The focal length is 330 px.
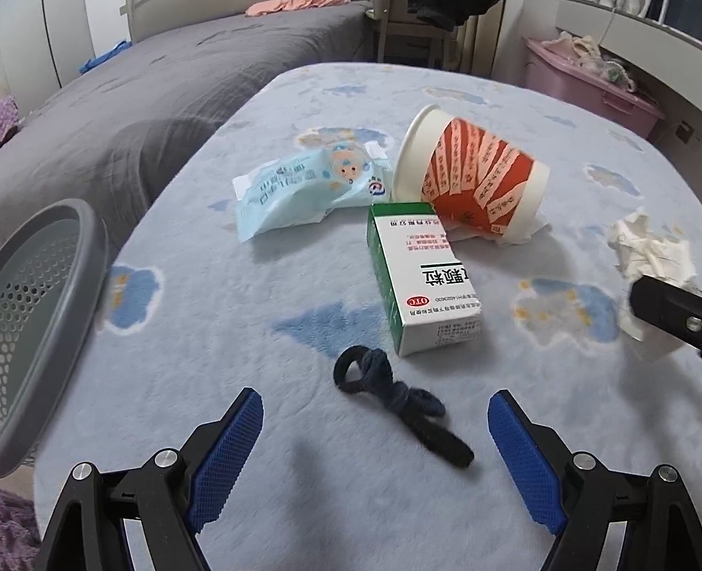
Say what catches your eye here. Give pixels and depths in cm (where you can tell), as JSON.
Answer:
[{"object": "pale blue blanket", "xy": [296, 473], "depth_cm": 12.1}, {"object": "light blue wipes packet", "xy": [301, 191], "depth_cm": 19.2}, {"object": "black hair tie", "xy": [400, 410]}, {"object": "crumpled paper", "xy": [654, 252], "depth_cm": 9.7}, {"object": "grey perforated basket", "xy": [93, 236]}, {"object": "grey bed", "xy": [109, 124]}]

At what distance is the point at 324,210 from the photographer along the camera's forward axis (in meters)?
0.205

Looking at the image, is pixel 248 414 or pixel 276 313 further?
pixel 276 313

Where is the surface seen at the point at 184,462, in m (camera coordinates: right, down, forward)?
(-0.044, 0.045, 0.068)

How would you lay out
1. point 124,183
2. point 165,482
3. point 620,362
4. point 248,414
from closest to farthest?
point 165,482, point 248,414, point 620,362, point 124,183

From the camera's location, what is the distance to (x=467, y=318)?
0.440ft

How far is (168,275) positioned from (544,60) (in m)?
1.332

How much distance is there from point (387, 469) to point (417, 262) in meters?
0.095

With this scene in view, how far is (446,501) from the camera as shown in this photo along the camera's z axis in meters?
0.111

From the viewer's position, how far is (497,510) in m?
0.106

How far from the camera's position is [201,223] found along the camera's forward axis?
0.217 meters

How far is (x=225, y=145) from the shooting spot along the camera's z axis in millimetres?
290

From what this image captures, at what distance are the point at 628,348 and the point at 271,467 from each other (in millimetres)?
213

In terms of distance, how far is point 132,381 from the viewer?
0.145 m

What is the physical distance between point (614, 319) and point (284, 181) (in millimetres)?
231

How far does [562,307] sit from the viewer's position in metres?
0.168

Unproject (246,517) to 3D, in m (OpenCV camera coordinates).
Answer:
(-0.046, 0.096, 0.108)

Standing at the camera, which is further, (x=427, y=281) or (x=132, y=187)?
(x=132, y=187)
